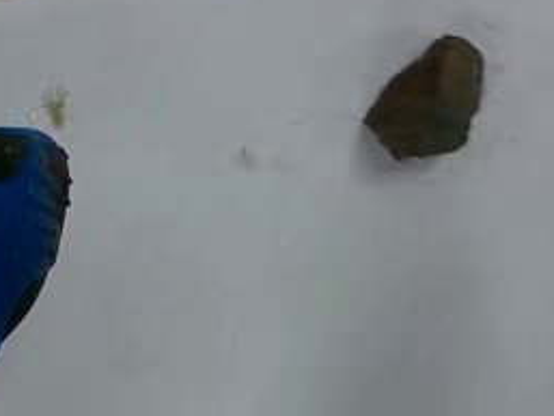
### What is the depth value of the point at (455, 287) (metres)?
0.209 m

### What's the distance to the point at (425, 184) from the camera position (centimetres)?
20.1 cm

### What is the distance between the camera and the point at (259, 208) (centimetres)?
19.7 cm

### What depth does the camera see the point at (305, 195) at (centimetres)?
19.8 cm

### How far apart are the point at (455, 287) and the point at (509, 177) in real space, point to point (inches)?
1.2 in

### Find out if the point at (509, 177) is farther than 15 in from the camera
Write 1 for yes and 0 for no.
0

